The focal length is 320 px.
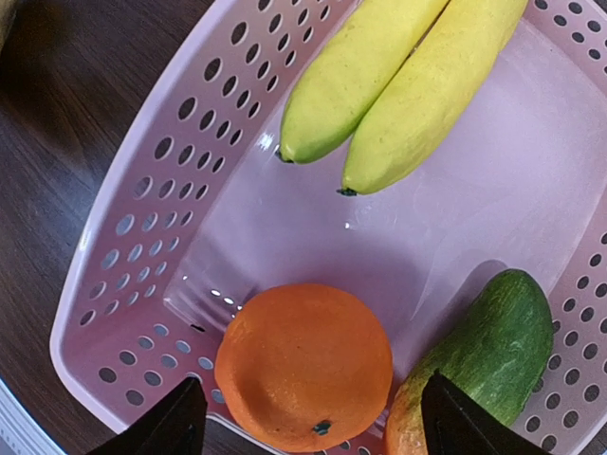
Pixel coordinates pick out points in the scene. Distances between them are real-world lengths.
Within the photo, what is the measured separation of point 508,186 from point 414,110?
0.265 ft

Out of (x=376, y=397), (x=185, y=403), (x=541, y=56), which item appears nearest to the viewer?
(x=185, y=403)

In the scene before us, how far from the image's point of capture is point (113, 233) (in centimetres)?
9.4

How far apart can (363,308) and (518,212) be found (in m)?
0.10

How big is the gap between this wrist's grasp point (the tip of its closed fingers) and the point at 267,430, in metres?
0.03

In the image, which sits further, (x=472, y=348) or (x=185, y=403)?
(x=472, y=348)

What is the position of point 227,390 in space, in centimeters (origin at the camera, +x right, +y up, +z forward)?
(-3.0, -6.1, 10.6)

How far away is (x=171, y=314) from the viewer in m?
0.17

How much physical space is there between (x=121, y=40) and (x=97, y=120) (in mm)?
56

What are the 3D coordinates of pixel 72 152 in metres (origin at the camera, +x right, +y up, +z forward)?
(-0.156, 0.049, 0.170)

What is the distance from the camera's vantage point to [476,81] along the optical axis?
0.12m

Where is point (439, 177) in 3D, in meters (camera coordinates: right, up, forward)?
(0.067, 0.024, 0.154)

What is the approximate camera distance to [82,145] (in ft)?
0.55

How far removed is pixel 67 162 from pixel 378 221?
0.20m

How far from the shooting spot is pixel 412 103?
114mm

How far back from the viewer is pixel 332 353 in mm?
106

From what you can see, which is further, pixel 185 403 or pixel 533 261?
pixel 533 261

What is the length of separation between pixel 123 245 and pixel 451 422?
4.70 inches

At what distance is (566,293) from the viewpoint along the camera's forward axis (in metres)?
0.14

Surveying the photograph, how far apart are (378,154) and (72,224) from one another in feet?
0.64

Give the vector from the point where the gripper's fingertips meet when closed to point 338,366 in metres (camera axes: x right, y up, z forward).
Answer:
(0.009, 0.006, 0.012)

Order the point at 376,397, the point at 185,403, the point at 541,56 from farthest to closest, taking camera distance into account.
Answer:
1. the point at 541,56
2. the point at 376,397
3. the point at 185,403

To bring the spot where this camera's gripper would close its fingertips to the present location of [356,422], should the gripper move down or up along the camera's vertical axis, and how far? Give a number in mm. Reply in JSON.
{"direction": "down", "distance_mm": 21}

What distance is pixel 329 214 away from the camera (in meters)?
0.16

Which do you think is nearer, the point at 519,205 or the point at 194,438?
the point at 194,438

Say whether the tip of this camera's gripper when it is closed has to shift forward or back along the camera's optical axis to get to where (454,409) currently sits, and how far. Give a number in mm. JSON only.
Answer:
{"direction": "back", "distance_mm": 25}

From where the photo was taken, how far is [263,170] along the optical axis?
0.16 m
